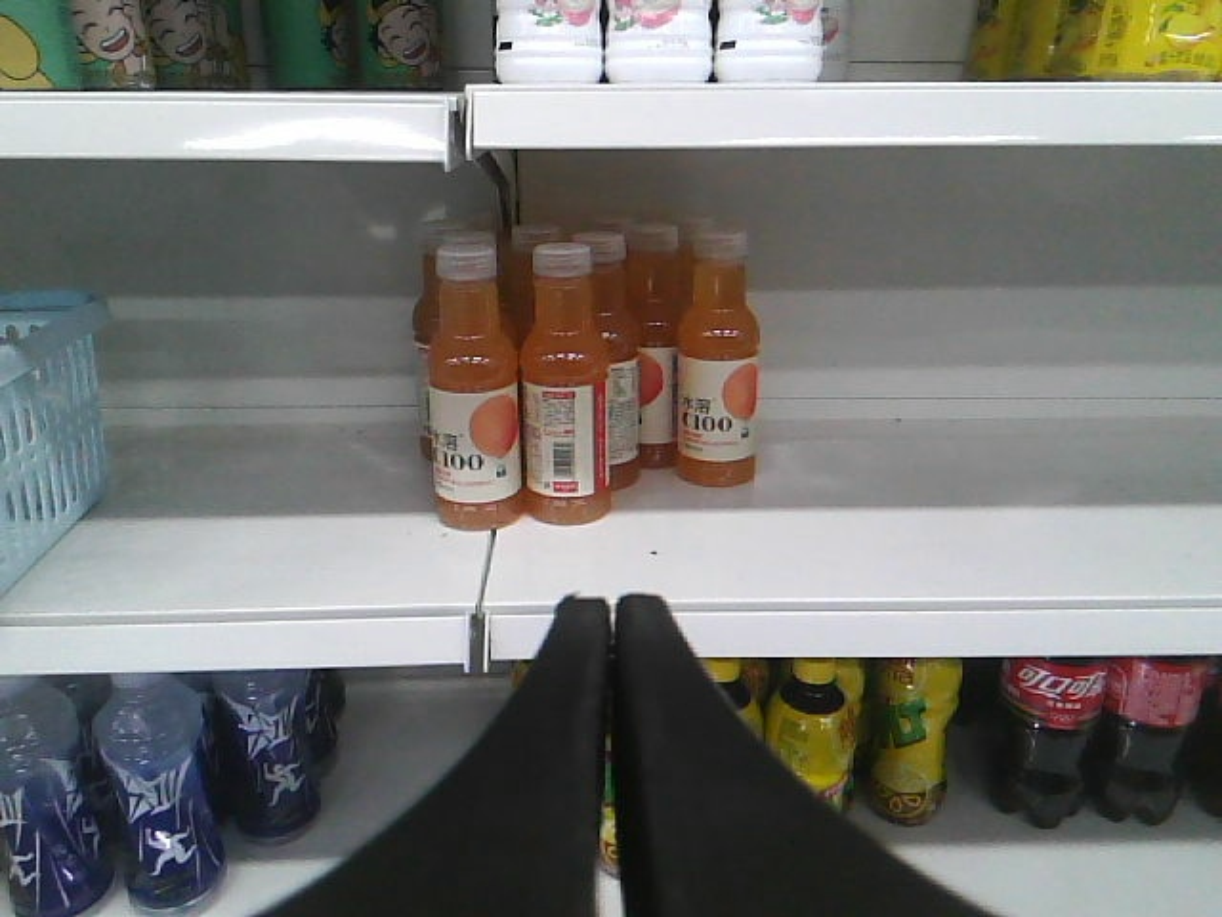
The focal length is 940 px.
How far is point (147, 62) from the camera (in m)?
0.597
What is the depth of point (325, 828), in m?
0.812
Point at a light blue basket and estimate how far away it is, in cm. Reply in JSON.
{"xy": [52, 453], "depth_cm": 63.7}
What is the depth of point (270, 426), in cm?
88.5
